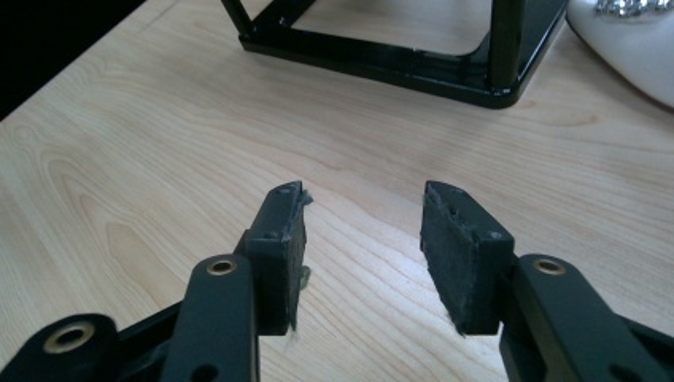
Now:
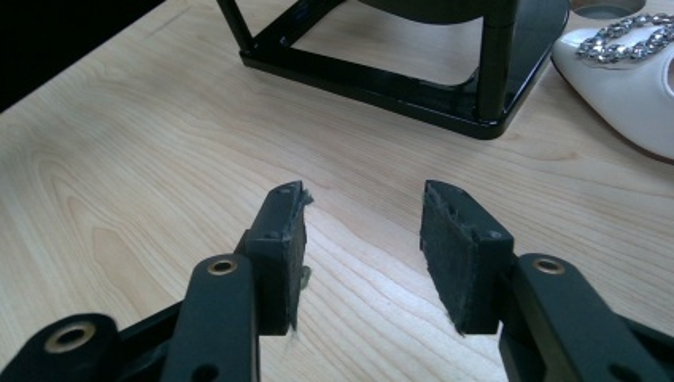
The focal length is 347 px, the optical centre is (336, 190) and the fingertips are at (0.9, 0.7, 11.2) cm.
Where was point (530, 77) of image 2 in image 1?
[543, 41]
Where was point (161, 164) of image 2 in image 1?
[168, 156]
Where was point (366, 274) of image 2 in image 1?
[383, 254]
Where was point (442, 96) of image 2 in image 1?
[451, 67]
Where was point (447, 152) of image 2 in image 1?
[459, 124]
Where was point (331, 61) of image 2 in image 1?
[332, 39]
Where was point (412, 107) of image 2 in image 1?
[420, 80]
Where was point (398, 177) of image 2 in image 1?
[409, 153]
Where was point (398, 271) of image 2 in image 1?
[415, 249]
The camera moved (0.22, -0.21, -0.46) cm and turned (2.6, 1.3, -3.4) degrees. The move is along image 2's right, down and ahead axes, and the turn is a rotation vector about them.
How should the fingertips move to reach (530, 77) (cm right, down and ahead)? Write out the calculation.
Match in image 1: (543, 41)
Lens distortion: small
Corrected for the turn = (543, 41) rotated by (-2.6, -1.3, 3.4) degrees = (537, 73)
Parallax in x = 537 − 530 = 7 px, too small to triangulate
Depth ≈ 23.5 cm
Right of the camera ≈ 13.3 cm
Down from the camera ≈ -7.8 cm
From the fingertips = (right, down, depth) − fingertips = (13.3, -7.8, 23.5) − (0.9, 0.7, 11.2) = (12.4, -8.5, 12.3) cm
Between the fingers? no
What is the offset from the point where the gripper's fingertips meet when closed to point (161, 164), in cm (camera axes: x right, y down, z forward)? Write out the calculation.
Match in image 1: (168, 156)
Lens distortion: small
Corrected for the turn = (168, 156) rotated by (-2.6, -1.3, 3.4) degrees = (161, 161)
Parallax in y = 161 − 164 = -3 px, too small to triangulate
Depth ≈ 30.0 cm
Right of the camera = (x − centre x) × depth ÷ focal length = (161 − 336) × 30.0 ÷ 347 = -15.1 cm
Down from the camera = (y − centre y) × depth ÷ focal length = (164 − 190) × 30.0 ÷ 347 = -2.2 cm
From the fingertips = (right, down, depth) − fingertips = (-15.1, -2.2, 30.0) − (0.9, 0.7, 11.2) = (-16.0, -2.9, 18.8) cm
Between the fingers? no
